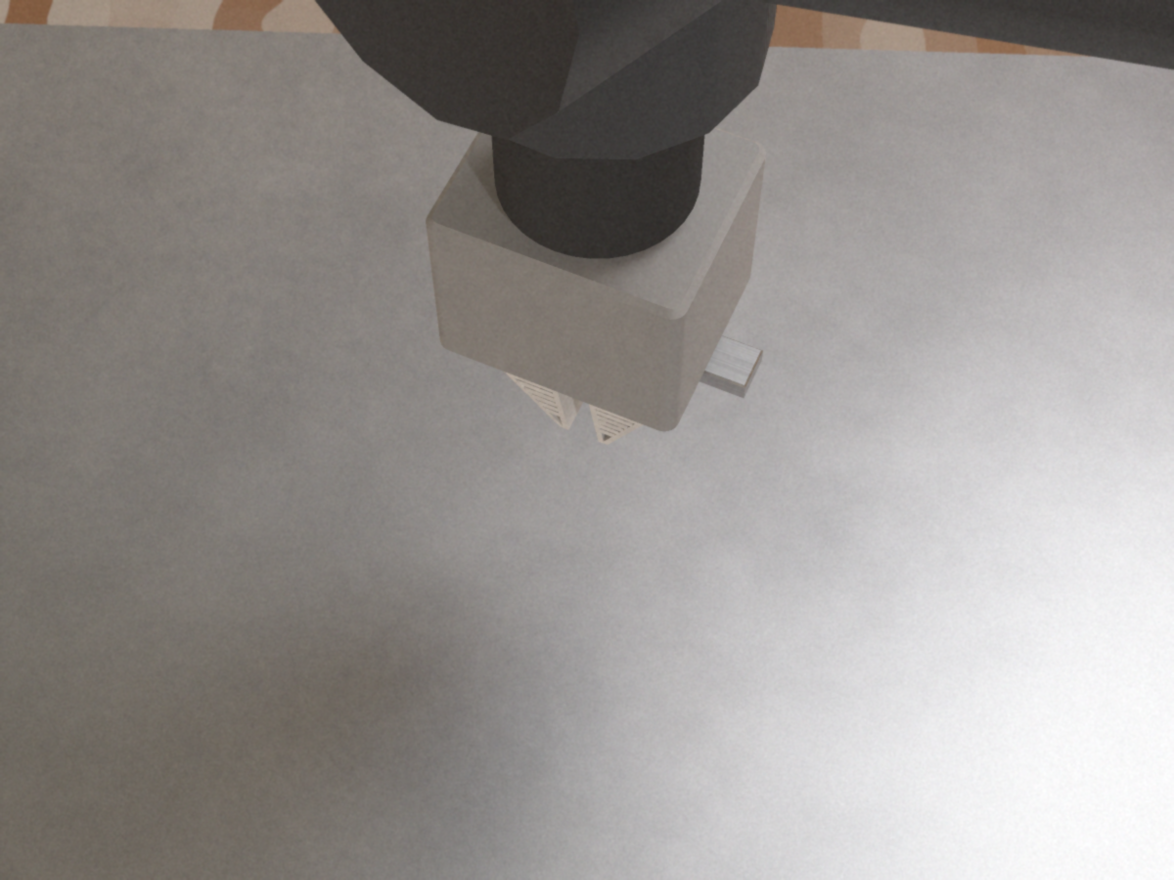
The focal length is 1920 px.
> What's the depth of the spot at (951,647) in this frame in inches? Leave out the unit.
23.7
> Seen from the camera, which is farther off, the spot at (484,355) or the spot at (728,124)?
spot at (728,124)
> What's the distance to the spot at (604,387) from the camera position in inches? Leave out the unit.
19.0
> distance from camera to the spot at (1170,515) in inches? Leave out the unit.
24.8
